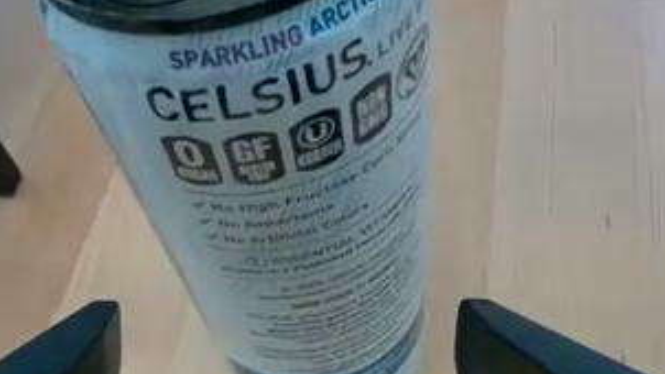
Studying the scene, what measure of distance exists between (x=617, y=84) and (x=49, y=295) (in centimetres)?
21.3

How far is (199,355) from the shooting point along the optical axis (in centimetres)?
22.0

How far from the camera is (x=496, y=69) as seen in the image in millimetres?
281

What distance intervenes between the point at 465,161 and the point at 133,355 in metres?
0.130

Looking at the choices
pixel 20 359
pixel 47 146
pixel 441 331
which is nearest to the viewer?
pixel 20 359

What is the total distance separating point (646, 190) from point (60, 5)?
0.207m

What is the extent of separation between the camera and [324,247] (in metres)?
0.120

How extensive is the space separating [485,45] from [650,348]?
0.423 feet

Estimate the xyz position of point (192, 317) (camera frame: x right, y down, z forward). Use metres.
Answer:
(-0.046, 0.043, 0.228)

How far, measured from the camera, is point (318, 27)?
0.286ft

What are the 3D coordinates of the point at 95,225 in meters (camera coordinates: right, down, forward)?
(-0.088, 0.014, 0.254)

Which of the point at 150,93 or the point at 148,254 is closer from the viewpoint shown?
the point at 150,93

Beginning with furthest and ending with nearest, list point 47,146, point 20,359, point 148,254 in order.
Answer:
point 47,146, point 148,254, point 20,359

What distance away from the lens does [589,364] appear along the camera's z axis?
0.284 ft

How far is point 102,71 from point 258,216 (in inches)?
1.33

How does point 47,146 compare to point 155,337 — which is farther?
point 47,146

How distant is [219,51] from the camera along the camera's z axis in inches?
3.34

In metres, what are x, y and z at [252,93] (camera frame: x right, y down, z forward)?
(-0.010, -0.012, 0.090)

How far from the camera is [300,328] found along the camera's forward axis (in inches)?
5.51

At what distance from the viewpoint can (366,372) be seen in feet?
0.531

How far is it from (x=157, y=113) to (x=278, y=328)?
0.202ft

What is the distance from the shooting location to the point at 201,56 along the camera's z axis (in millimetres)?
85

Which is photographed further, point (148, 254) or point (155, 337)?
point (148, 254)
